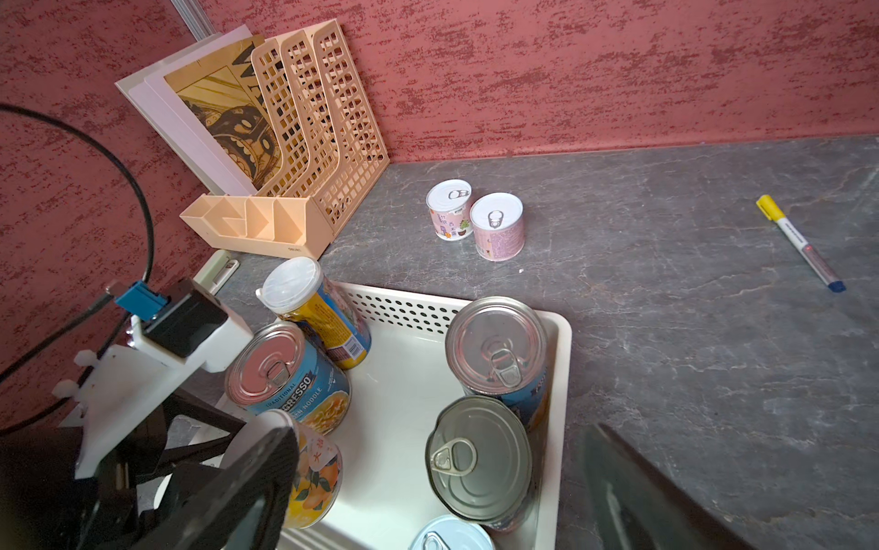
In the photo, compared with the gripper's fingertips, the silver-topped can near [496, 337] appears higher.
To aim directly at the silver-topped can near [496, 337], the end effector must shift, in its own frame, down.
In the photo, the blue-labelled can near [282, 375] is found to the left of the gripper.
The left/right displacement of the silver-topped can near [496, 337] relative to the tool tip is 52 mm right.
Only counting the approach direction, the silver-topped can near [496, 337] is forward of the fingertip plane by 152 mm.
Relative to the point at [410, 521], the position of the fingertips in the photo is higher.
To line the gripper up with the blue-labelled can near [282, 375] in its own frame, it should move 150 mm left and 132 mm down.
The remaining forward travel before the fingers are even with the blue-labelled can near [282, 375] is 162 mm.
